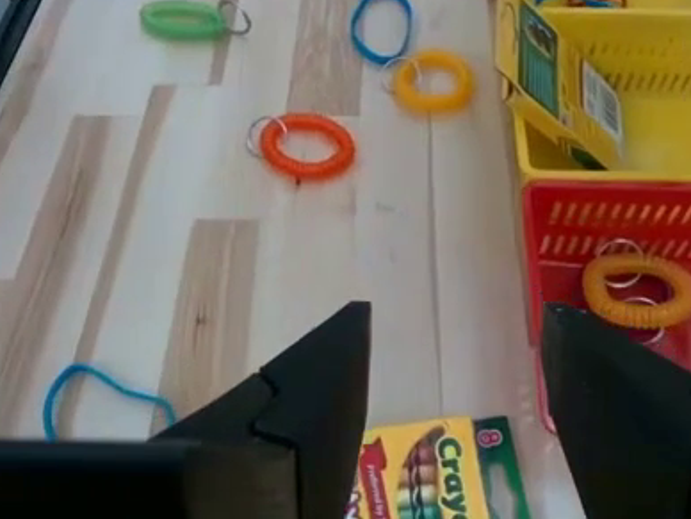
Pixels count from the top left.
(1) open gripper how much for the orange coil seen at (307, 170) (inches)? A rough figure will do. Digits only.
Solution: 2
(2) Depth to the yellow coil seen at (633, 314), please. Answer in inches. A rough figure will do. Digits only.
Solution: 10
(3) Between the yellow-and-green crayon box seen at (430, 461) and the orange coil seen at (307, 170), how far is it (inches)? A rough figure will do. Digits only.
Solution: 7
